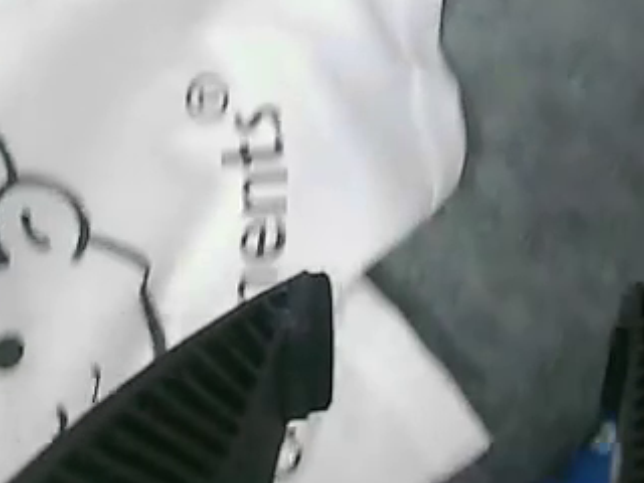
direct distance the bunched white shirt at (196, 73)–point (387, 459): 13.0 centimeters.
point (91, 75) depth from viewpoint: 26.0 centimeters.
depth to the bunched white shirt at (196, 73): 26.5 centimeters.
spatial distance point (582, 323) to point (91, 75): 16.9 centimeters.
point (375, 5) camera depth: 27.2 centimeters.
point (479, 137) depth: 28.1 centimeters.
